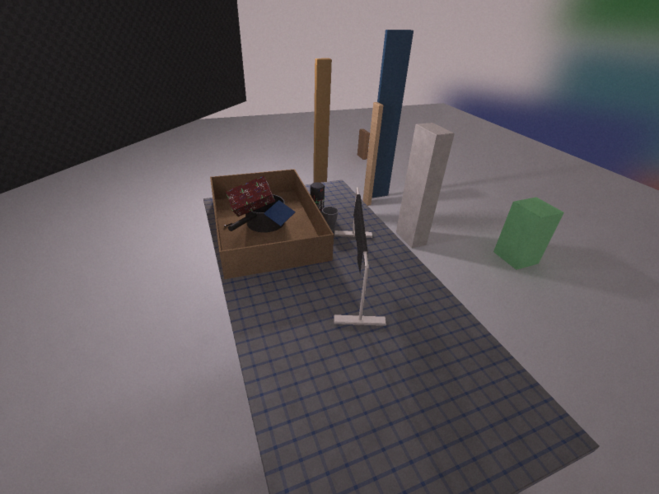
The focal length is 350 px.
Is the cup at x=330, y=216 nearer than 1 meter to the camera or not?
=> no
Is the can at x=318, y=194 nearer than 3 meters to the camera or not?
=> yes
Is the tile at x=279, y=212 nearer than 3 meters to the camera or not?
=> yes
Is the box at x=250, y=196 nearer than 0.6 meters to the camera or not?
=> no
